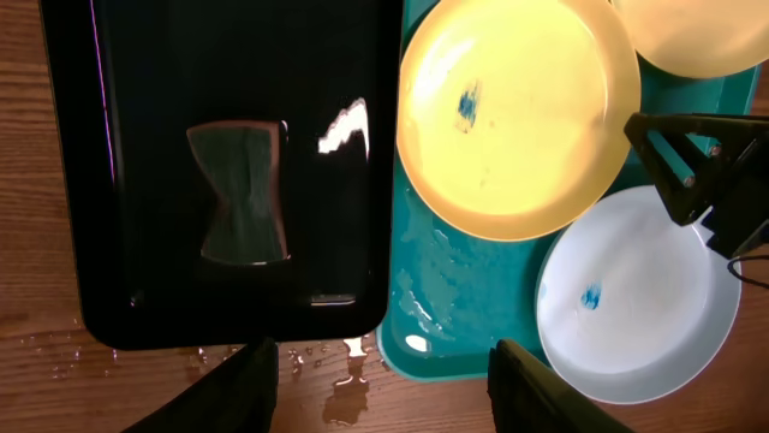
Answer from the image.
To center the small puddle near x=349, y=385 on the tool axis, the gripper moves 3.1cm to the left and 19.6cm down.
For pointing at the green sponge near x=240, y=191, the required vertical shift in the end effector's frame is down.
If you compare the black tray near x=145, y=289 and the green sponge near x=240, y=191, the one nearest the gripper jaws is the green sponge.
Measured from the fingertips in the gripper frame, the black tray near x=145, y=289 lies 16.7cm to the left, 9.2cm down and 14.9cm forward.
